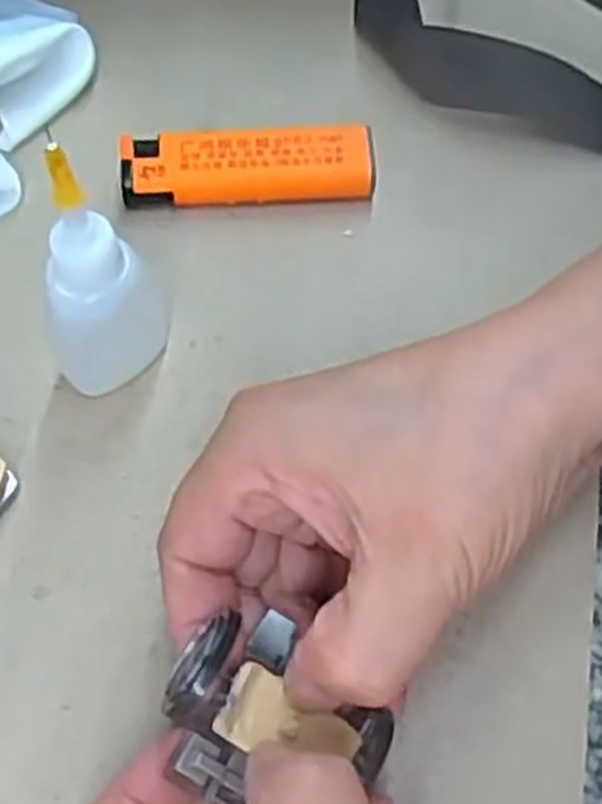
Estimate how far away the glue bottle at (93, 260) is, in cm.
26.4
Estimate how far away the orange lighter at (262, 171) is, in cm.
32.5
